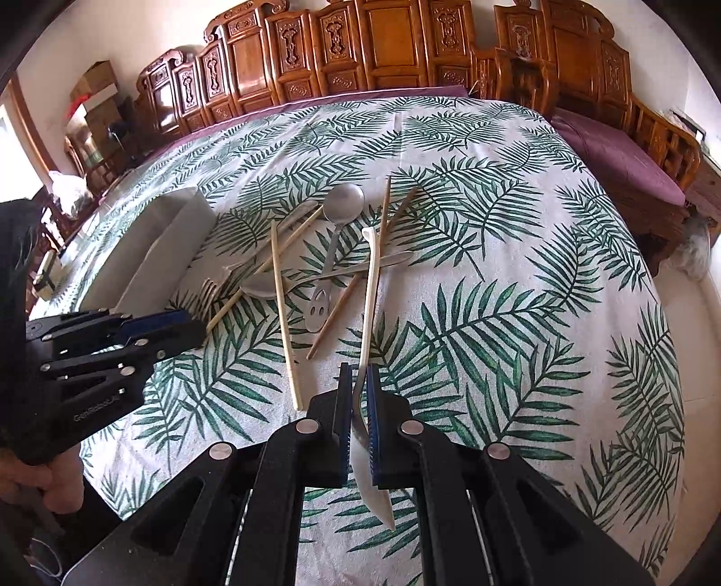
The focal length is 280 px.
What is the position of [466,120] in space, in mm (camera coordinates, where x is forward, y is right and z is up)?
(387, 191, 326)

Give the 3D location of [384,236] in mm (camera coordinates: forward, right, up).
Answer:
(245, 23, 61)

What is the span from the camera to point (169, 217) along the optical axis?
32.8cm

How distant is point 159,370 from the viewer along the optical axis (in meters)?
0.20

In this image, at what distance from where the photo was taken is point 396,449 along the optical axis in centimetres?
7.5

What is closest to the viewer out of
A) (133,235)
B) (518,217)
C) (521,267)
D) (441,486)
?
(441,486)

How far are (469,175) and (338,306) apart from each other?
223 millimetres

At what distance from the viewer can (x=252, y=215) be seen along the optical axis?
0.999 feet

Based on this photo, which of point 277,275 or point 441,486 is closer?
point 441,486

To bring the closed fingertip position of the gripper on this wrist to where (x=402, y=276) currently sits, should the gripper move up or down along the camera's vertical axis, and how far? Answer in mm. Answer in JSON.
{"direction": "up", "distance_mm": 58}

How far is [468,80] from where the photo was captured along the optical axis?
0.81 metres

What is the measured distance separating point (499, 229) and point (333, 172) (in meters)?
0.21

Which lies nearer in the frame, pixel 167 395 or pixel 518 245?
pixel 167 395

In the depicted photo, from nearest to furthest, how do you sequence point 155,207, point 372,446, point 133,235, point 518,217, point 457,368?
point 372,446 < point 457,368 < point 518,217 < point 133,235 < point 155,207

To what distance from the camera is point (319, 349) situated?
0.19 meters

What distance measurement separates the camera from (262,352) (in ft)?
0.66

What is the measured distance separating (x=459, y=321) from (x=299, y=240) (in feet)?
0.55

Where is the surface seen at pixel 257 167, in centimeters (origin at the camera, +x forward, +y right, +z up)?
(38.4, -16.1, 21.8)

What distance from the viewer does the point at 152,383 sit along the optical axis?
19.8 cm

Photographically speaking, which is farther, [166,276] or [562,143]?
[562,143]

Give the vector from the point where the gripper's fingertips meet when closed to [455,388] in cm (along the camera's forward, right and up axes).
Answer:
(3.4, 6.0, -1.6)

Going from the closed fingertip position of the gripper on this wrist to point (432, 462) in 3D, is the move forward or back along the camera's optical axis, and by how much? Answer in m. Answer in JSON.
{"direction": "back", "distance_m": 0.065}

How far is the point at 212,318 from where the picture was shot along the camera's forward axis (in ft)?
0.74

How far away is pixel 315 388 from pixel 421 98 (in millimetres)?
593

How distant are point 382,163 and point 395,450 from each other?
33.2 centimetres

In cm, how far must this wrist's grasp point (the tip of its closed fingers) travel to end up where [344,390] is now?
3.0

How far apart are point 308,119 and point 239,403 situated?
0.56m
